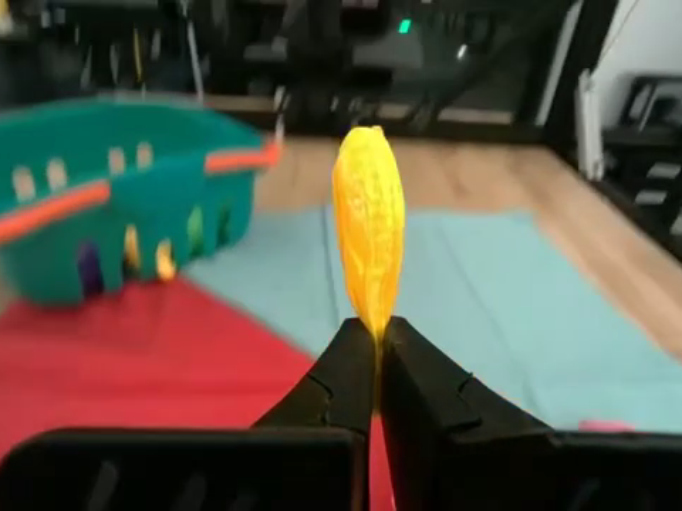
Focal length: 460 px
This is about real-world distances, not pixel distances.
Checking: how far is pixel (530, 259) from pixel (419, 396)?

About 37.9 centimeters apart.

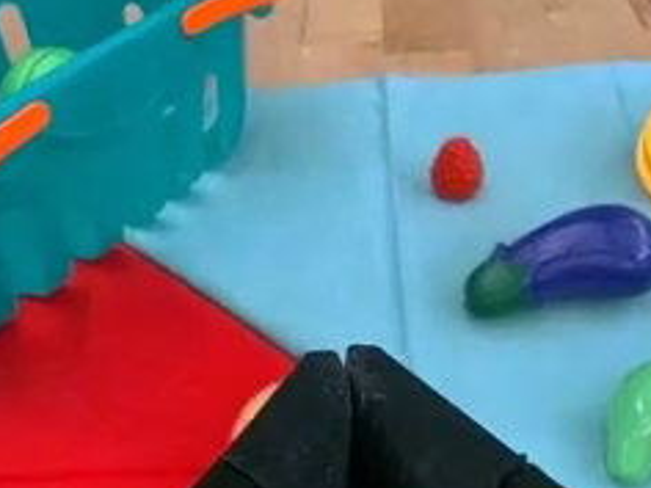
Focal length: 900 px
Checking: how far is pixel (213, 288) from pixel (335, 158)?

About 9.9 centimeters apart.

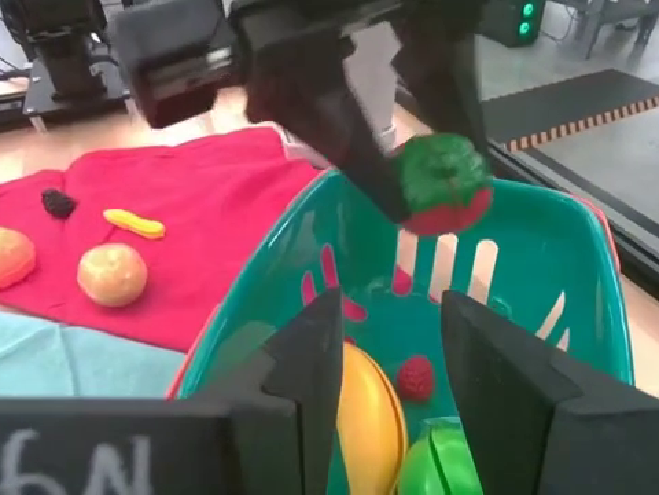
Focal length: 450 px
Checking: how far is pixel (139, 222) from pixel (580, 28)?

About 360.3 centimeters apart.

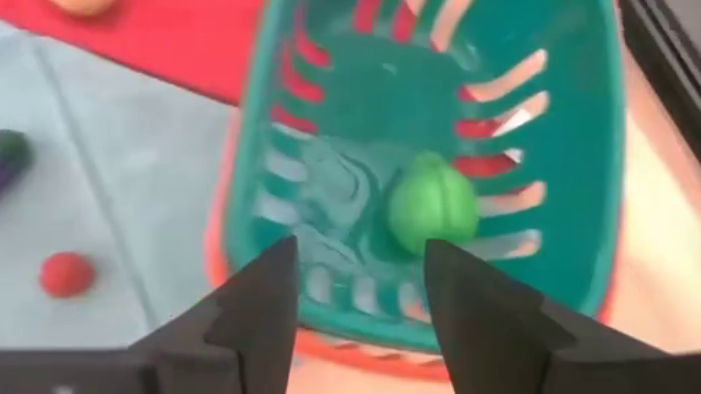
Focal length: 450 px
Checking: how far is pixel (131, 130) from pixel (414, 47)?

About 18.8 centimeters apart.

